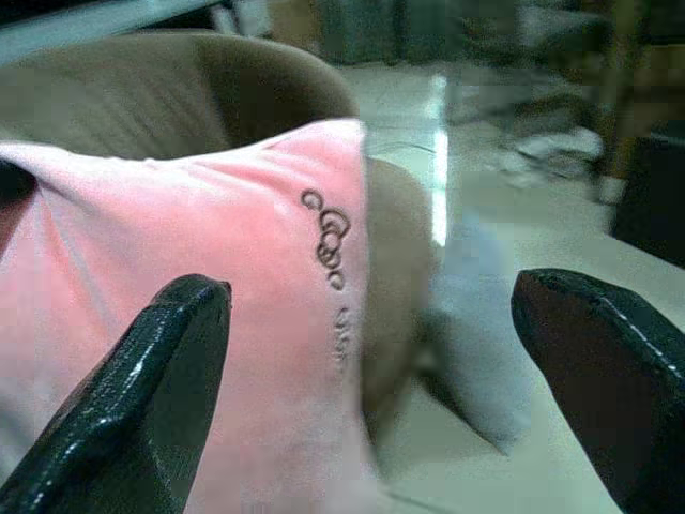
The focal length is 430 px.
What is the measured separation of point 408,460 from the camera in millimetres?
821

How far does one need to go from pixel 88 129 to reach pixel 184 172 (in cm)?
64.7

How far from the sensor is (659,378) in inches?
2.46

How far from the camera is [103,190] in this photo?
21.3 centimetres

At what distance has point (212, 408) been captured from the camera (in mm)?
89

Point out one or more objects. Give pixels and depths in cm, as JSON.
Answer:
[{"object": "grey pillow", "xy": [482, 333], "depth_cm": 69.8}]

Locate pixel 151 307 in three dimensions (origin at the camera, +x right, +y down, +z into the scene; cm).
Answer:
(-3.3, 0.9, 7.7)

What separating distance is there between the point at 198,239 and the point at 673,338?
0.21 m

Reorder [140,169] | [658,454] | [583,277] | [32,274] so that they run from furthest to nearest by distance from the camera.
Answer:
[140,169] → [32,274] → [583,277] → [658,454]

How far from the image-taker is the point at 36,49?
30.67 inches

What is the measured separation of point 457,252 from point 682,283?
0.71 metres

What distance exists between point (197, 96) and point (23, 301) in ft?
2.69

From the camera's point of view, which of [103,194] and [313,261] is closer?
[103,194]

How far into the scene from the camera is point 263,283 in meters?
0.24

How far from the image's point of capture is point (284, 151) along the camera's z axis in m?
0.27

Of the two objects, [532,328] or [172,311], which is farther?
[532,328]

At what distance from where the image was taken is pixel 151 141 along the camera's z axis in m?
0.85

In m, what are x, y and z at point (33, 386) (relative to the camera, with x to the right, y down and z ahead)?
(-0.142, 0.061, 0.203)
